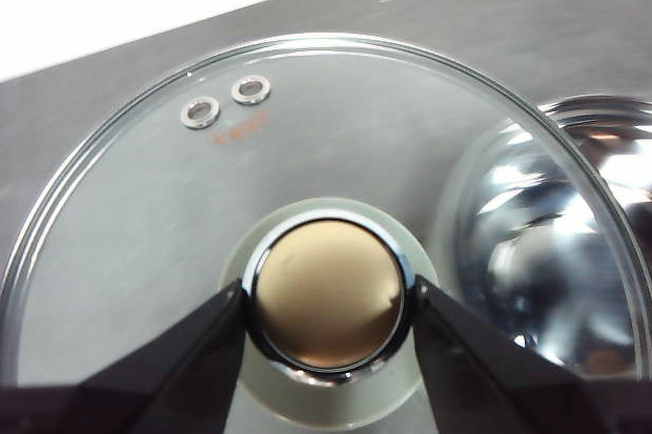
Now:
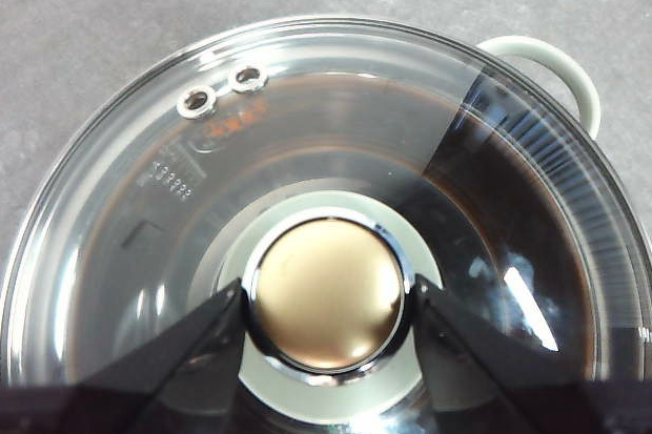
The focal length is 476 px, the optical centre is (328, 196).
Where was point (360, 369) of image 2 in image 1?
moved
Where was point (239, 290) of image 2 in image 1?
on the gripper
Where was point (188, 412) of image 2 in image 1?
on the gripper
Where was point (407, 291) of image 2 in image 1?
moved
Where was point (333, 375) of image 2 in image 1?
moved
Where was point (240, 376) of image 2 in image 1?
moved
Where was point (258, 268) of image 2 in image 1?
moved
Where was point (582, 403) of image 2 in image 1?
on the gripper
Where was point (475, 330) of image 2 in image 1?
on the gripper
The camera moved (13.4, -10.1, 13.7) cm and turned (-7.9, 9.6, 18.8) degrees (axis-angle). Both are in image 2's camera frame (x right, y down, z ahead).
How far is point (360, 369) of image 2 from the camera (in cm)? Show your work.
Match in image 1: it moved, so can't triangulate
Depth ≈ 11.5 cm
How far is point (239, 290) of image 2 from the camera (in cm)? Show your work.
Match in image 1: it moves with the camera, so can't triangulate
Depth ≈ 12.6 cm
